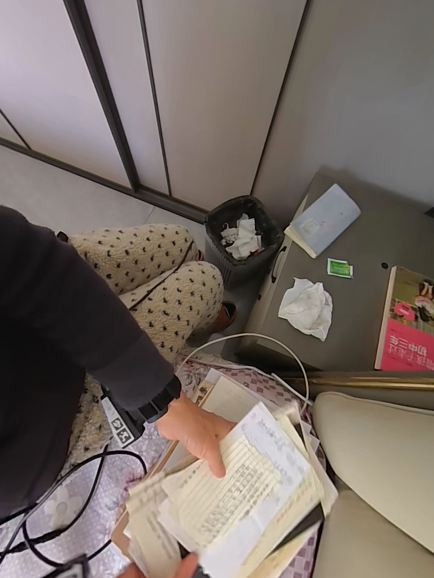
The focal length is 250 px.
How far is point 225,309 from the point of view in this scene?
3.347 feet

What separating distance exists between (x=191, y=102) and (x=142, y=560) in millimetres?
964

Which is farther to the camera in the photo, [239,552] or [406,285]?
[406,285]

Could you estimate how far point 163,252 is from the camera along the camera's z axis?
0.54 m

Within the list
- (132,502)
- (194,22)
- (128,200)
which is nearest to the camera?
(132,502)

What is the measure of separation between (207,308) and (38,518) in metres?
0.44

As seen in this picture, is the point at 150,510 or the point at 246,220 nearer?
the point at 150,510

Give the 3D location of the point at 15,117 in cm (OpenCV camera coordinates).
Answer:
(-77.3, -65.9, 98.2)

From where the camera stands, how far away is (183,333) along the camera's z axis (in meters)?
0.48

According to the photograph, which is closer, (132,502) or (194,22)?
(132,502)

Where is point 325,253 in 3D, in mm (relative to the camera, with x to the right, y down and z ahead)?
(247, -80, 559)

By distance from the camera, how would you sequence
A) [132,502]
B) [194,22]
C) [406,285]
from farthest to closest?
1. [406,285]
2. [194,22]
3. [132,502]

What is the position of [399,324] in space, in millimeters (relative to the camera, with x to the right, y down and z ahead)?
(379, 74, 508)

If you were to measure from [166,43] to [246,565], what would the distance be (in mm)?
937

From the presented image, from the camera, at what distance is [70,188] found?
47.83 inches

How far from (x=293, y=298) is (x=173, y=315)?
0.25 metres

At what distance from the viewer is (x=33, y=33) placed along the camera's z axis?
64.4 centimetres

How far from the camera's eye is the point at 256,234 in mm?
919

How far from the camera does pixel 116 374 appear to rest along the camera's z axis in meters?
0.27

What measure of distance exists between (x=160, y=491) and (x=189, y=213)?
1.02 meters

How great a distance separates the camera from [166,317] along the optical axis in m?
0.46

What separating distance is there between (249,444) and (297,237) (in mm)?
425

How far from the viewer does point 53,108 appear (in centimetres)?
88.1
